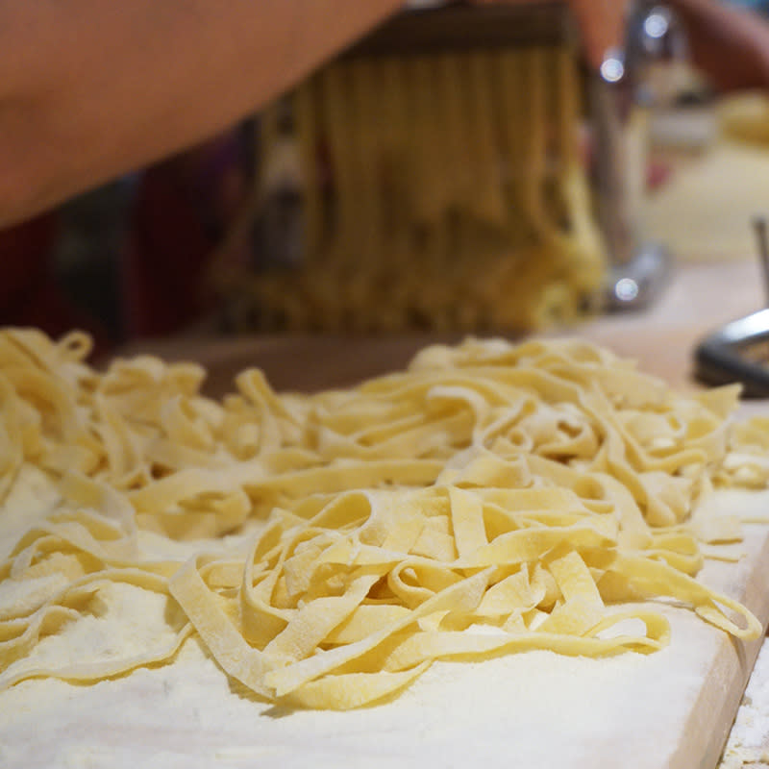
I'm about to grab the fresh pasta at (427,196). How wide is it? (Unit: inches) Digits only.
6.5
